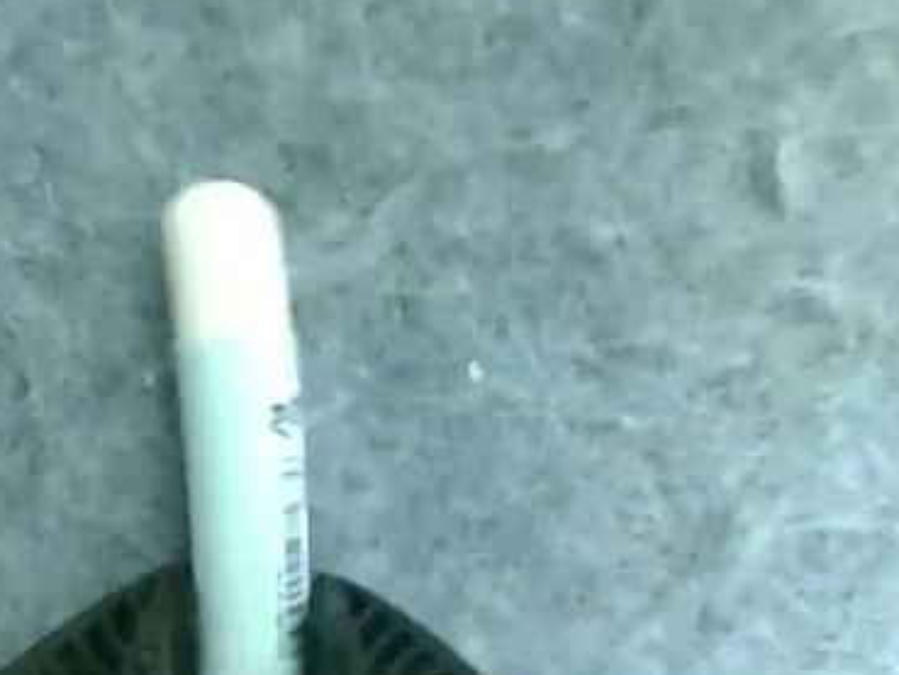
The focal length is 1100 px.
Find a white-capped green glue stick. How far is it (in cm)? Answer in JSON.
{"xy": [239, 386], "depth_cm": 11.5}
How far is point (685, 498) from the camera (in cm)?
12.2
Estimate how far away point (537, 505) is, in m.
0.12
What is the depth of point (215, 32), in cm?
11.4
